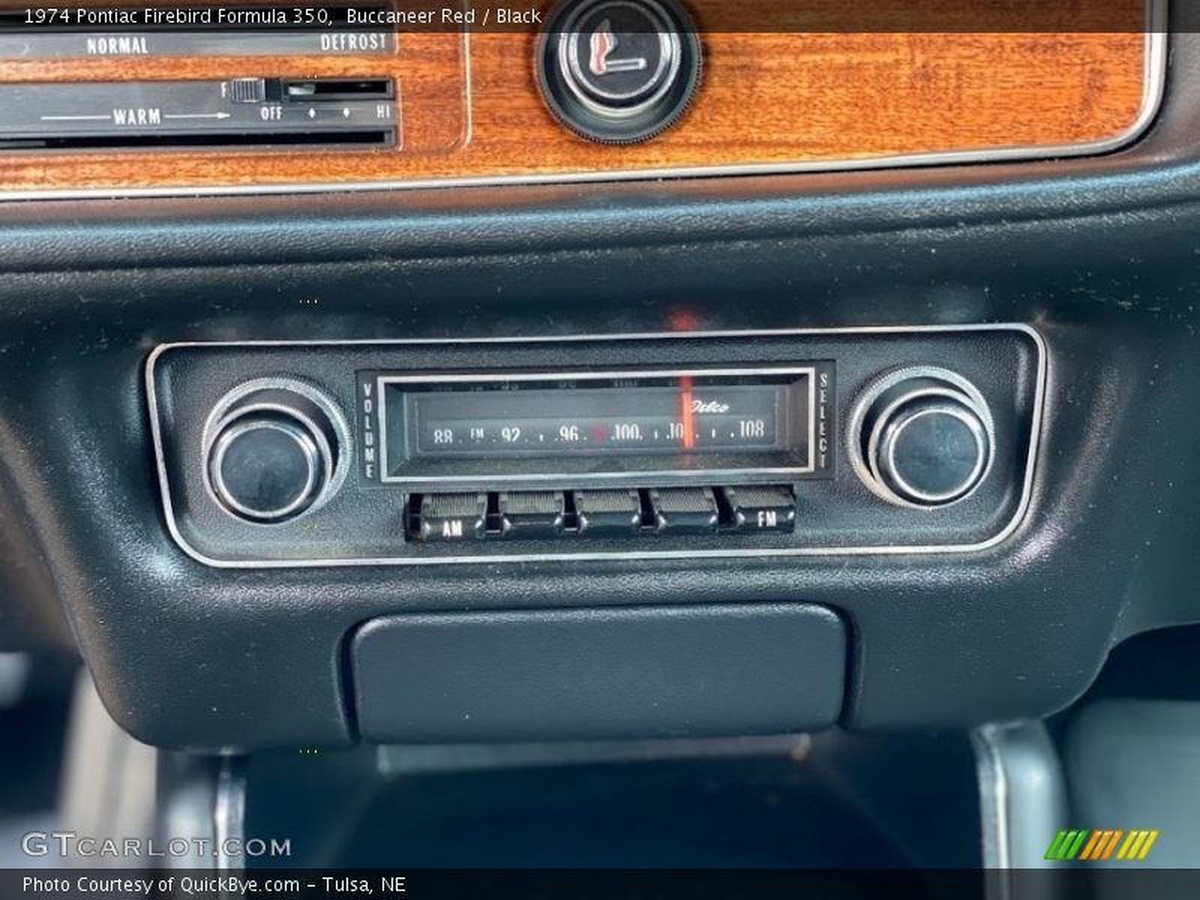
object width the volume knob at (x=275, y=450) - 1.3 inches
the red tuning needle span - 0.7 inches
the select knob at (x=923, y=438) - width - 1.2 inches
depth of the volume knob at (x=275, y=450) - 17.0 inches
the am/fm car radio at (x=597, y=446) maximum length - 7.9 inches
